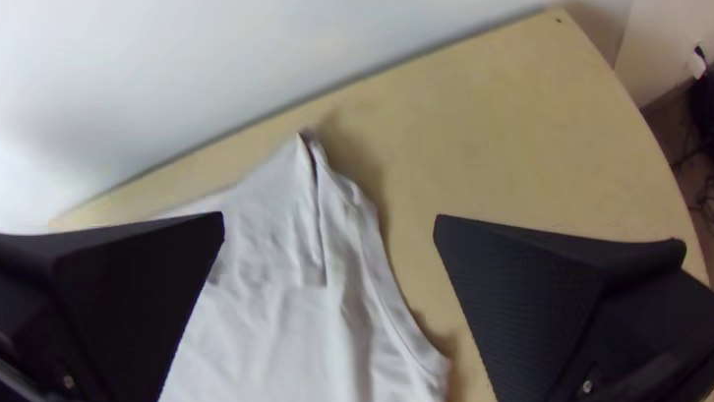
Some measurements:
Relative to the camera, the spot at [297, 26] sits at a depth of 357 millimeters.
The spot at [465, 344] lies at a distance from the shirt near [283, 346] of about 186 millimeters.
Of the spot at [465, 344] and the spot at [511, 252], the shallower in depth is the spot at [511, 252].
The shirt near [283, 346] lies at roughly 339 millimeters from the camera.
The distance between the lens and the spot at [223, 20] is 323 millimeters.
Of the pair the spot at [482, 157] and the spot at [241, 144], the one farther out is the spot at [241, 144].
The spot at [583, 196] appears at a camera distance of 279 millimeters.
